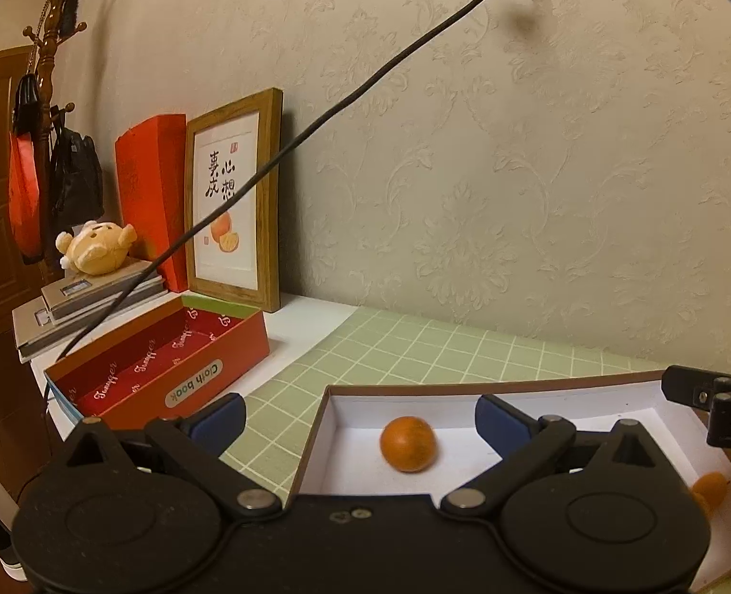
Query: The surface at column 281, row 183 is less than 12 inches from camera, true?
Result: Nope
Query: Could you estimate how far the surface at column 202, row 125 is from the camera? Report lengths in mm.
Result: 563 millimetres
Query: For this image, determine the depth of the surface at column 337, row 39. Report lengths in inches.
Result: 16.6 inches
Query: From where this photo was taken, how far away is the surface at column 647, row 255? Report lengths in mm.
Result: 323 millimetres
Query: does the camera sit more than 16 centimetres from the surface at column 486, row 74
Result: Yep
